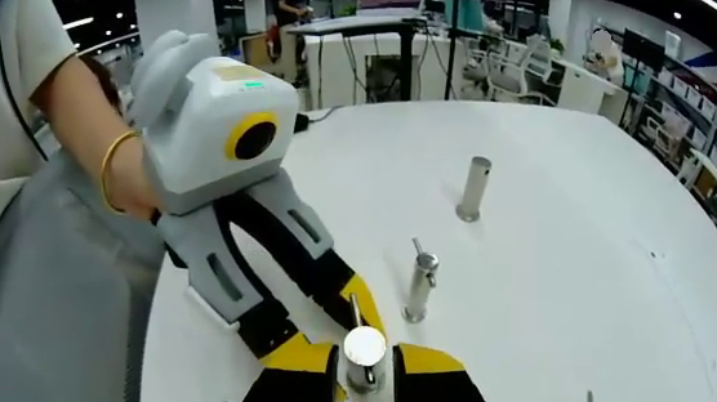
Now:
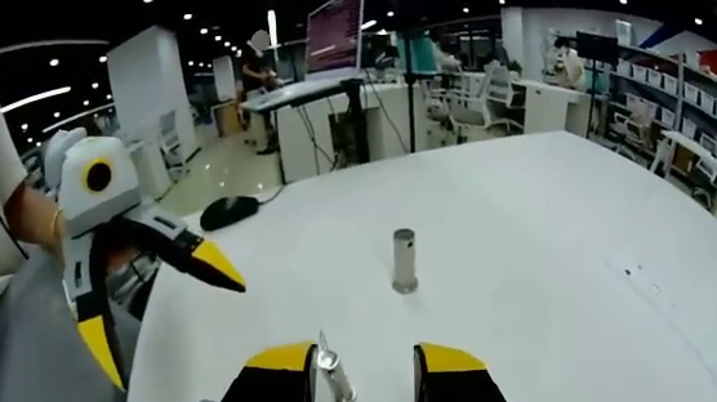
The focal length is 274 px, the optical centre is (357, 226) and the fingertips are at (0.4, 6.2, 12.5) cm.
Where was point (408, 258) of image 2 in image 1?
[480, 186]
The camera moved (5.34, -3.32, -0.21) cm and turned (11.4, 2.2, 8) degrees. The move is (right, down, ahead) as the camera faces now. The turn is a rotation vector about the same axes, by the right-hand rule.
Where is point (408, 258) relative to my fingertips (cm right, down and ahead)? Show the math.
Match in image 1: (480, 186)
Lens distortion: too large to triangulate
Depth ≈ 24.3 cm
Right of the camera = (x - centre x) * depth / focal length = (408 - 357) * 24.3 / 274 = 4.5 cm
Down from the camera = (y - centre y) * depth / focal length = (258 - 226) * 24.3 / 274 = 2.8 cm
Offset = (right, down, depth) - fingertips = (4.5, 2.8, 24.3) - (0.4, 6.2, 12.5) = (4.1, -3.4, 11.8) cm
Would the fingertips close on that exact spot? no
